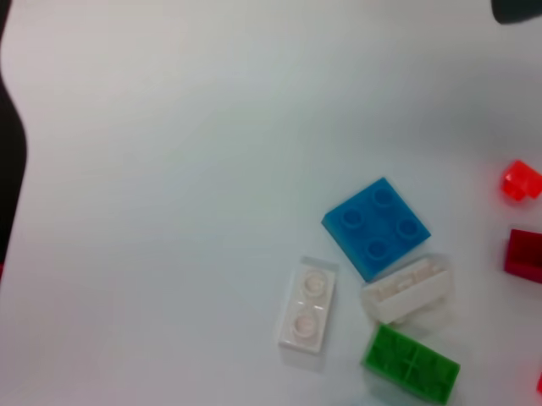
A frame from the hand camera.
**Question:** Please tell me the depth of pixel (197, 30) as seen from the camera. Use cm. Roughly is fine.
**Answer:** Close to 25 cm.

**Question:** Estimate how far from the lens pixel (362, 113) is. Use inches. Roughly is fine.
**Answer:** Somewhere near 9 in.

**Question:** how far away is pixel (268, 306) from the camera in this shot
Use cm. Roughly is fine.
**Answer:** It's 20 cm away.

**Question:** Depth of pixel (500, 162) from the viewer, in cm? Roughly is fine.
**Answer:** That's 23 cm.

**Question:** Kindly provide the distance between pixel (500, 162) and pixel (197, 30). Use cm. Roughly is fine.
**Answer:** About 15 cm apart.

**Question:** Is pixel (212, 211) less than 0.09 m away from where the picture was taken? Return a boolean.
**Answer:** false

